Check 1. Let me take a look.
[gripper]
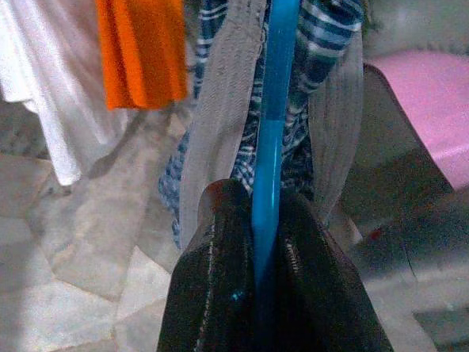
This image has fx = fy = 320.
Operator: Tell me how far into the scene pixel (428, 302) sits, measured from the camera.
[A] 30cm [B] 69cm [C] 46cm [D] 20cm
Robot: A
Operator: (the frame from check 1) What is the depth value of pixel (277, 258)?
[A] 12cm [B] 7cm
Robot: B
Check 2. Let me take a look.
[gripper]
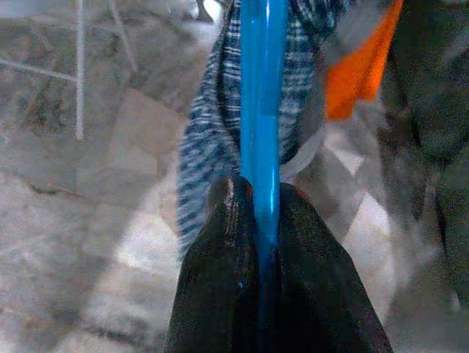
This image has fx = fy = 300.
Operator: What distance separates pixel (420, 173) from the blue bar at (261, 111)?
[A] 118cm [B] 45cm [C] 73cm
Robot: A
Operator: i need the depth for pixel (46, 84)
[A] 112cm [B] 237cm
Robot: A
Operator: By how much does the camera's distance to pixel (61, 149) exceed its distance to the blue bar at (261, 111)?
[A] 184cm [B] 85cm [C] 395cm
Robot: B
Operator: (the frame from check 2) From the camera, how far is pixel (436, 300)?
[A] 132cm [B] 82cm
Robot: B
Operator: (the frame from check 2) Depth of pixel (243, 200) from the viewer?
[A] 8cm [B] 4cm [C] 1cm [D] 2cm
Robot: A
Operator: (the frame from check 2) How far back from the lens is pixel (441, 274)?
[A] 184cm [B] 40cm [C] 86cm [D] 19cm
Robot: C
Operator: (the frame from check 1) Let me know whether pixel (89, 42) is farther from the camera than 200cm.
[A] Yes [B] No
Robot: B
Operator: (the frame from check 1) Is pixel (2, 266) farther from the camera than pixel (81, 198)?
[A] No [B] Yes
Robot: A
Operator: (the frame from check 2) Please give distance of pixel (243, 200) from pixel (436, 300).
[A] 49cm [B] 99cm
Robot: B
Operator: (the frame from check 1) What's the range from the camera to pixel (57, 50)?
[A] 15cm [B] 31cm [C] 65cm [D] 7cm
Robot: C
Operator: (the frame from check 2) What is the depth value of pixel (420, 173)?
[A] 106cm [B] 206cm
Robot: A
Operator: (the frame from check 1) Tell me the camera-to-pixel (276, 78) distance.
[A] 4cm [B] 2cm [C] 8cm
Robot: C
